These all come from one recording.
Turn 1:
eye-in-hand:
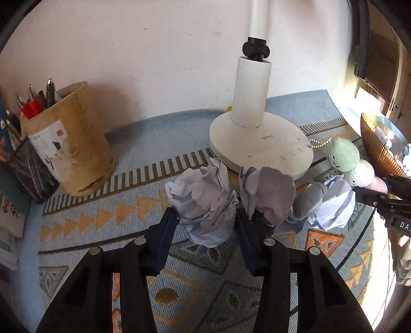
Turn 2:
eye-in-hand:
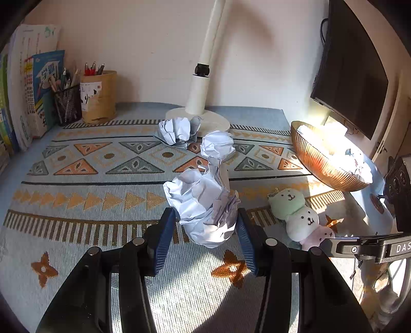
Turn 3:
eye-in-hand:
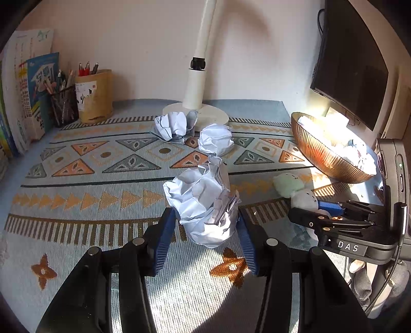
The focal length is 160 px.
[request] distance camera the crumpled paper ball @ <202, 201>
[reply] 8.9 centimeters
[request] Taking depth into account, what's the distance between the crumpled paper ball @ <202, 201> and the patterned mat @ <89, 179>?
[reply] 17.6 centimeters
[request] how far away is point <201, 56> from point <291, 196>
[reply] 33.4 centimeters
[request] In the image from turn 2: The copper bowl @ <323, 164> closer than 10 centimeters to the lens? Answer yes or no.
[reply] no
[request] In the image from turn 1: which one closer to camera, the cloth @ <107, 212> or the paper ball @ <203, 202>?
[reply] the paper ball
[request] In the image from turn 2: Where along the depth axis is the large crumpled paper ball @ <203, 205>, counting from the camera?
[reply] 8.9 centimeters
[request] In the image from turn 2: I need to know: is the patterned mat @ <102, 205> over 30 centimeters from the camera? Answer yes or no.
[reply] no
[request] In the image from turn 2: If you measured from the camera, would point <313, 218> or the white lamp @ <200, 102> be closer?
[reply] point <313, 218>
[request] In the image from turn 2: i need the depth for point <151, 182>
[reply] 19.9 centimeters
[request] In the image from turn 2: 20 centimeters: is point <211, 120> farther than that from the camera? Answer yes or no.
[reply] yes
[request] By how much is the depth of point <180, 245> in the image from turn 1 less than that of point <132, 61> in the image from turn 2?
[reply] 17.9 centimeters
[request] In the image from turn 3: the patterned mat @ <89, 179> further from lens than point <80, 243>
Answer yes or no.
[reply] yes
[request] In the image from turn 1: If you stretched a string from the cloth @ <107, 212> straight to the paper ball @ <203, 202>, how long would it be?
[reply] 11.8 centimeters
